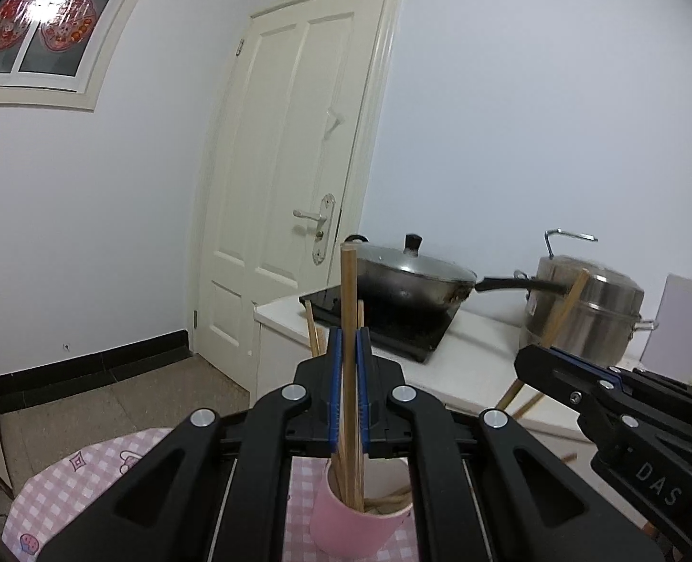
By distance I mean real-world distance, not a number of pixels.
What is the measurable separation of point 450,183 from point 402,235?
0.223 meters

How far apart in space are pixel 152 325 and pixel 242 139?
111.0 cm

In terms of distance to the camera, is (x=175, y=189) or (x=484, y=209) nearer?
(x=484, y=209)

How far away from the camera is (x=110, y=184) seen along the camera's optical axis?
970 millimetres

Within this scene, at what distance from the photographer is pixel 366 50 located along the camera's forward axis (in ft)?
2.808

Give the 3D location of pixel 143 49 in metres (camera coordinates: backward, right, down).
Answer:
(-0.804, -0.963, -1.057)

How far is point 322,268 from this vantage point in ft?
3.503

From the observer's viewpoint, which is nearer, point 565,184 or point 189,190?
point 565,184

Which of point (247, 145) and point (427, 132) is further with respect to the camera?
point (247, 145)

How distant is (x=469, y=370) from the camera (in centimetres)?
48.6

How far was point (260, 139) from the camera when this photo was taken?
1147mm

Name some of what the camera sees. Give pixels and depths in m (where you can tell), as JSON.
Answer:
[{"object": "closed cream door", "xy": [290, 183], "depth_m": 1.097}, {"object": "pink cup", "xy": [361, 526]}, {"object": "pink checked tablecloth", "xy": [84, 483]}]

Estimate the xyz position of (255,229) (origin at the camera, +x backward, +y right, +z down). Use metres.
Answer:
(-1.219, -0.391, -0.219)

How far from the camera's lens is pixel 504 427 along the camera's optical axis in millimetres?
61

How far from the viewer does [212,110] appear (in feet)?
4.196

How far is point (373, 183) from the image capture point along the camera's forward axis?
0.933m

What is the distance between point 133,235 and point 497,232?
5.030ft

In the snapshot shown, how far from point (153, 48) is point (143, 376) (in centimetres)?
165.8
